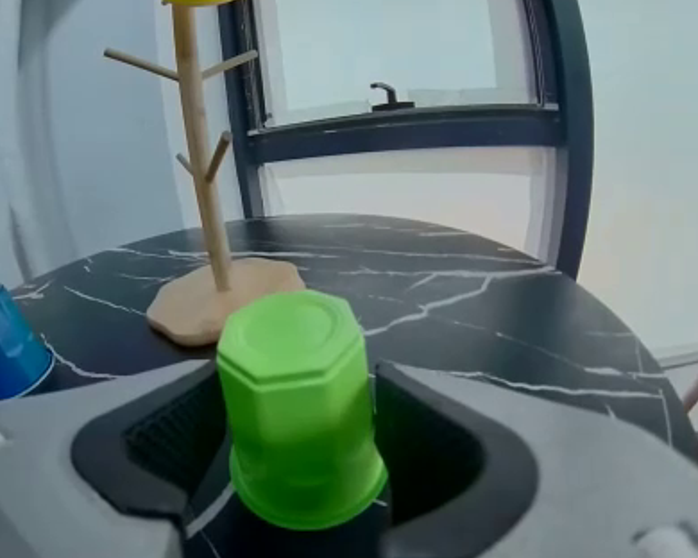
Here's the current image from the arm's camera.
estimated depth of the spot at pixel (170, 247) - 0.43 m
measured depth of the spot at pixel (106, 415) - 0.05 m
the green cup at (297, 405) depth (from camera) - 0.09 m
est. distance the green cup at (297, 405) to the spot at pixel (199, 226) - 0.64 m
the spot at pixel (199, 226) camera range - 0.60 m
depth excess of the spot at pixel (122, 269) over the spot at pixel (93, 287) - 0.06 m
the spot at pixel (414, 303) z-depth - 0.24 m
